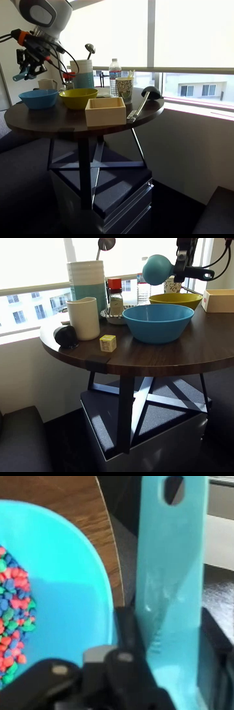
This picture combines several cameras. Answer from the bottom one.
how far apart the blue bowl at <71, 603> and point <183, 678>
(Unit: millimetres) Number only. 132
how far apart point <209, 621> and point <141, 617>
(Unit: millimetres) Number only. 23
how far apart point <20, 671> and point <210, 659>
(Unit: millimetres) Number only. 184
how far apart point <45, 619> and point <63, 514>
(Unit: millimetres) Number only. 72
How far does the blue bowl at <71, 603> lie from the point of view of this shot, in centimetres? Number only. 27.7
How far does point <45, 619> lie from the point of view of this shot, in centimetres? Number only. 28.9
